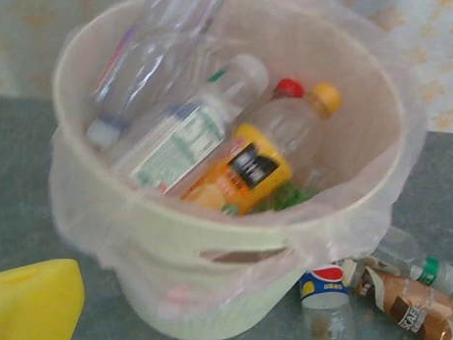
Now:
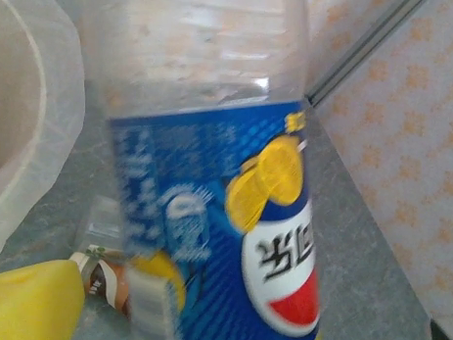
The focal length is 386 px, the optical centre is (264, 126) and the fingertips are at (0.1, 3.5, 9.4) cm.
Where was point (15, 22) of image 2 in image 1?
[372, 63]
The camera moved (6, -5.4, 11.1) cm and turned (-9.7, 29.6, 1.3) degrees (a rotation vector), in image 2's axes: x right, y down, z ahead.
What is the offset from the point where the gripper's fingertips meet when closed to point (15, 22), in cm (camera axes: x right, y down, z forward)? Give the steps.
Same point in image 1: (372, 63)
Lens distortion: small
Corrected for the turn = (372, 63) rotated by (9.7, -29.6, -1.3) degrees = (165, -8)
Shift in x = 165 - 15 = 150 px
Pixels from centre = 165 - 264 = -99 px
Depth = (focal length * move right - pixels from centre * move ahead) / shift = (386 * 6 - (-99) * 11.1) / 150 = (2316 - (-1098.9)) / 150 = 3414.9 / 150 = 22.8 cm
Right of the camera: about -14.9 cm
Down from the camera: about -6.2 cm
Offset = (right, down, depth) - fingertips = (-14.9, -6.2, 22.8) - (0.1, 3.5, 9.4) = (-15.0, -9.7, 13.4) cm
Would the fingertips close on that exact spot? no
